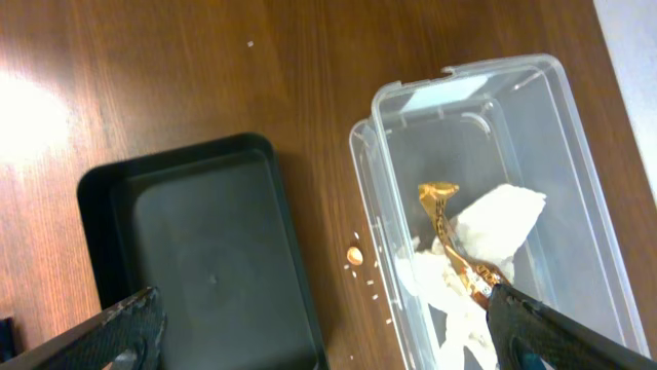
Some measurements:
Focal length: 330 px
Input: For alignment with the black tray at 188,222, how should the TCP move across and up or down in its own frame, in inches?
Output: Left: 5.9 inches, then down: 4.6 inches
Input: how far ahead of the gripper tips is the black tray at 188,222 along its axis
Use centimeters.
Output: About 22.8 centimeters
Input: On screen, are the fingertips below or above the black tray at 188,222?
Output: Below
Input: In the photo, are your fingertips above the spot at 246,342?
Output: Yes
